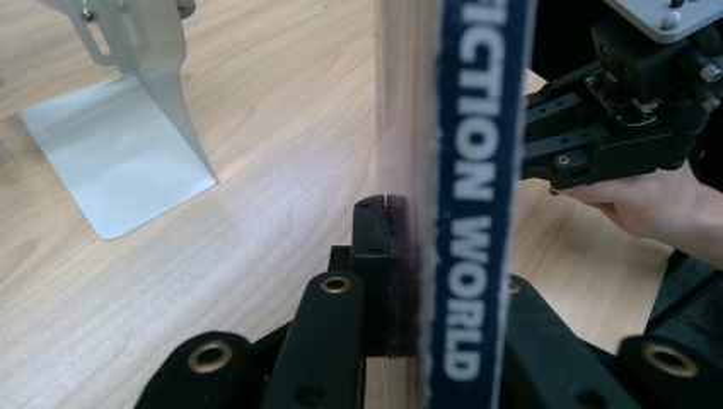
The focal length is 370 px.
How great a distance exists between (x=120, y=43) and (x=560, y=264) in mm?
390

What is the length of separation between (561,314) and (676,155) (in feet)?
0.476

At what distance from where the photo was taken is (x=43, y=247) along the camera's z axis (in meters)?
0.234

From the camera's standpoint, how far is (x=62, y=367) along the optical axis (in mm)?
207

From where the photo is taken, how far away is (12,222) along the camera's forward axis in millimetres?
238

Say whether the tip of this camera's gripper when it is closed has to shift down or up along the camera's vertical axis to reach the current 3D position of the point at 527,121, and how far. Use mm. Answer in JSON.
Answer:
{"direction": "up", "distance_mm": 57}

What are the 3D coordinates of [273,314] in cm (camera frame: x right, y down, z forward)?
(-5.8, 7.2, 24.2)

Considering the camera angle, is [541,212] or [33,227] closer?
[33,227]

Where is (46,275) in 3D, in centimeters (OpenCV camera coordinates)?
(-19.5, 4.3, 22.7)

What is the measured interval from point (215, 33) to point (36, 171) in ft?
0.635

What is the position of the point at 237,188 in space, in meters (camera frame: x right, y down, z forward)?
(-0.094, -0.013, 0.281)

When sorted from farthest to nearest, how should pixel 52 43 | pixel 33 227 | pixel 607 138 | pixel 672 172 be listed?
pixel 52 43 > pixel 33 227 > pixel 672 172 > pixel 607 138

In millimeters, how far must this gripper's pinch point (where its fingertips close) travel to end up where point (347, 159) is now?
207

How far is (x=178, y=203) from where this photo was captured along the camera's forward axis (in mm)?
266

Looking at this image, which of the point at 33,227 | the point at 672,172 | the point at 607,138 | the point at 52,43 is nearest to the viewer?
the point at 607,138

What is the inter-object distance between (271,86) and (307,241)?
0.512 feet

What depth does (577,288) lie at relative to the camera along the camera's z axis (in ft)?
0.974

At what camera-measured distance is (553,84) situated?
0.224 m

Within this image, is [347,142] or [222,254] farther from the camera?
[347,142]

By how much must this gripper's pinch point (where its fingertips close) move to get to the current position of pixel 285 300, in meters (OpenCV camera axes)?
(-0.061, 0.057, 0.135)

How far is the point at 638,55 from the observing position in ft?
0.562

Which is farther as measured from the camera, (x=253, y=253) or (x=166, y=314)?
(x=253, y=253)

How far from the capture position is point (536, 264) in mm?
300

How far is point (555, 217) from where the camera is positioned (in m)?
0.327

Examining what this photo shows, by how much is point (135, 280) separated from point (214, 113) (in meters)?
0.148

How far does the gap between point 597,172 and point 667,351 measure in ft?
0.533

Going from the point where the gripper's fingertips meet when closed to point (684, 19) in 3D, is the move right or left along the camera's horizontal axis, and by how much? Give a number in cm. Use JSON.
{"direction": "right", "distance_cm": 12.8}
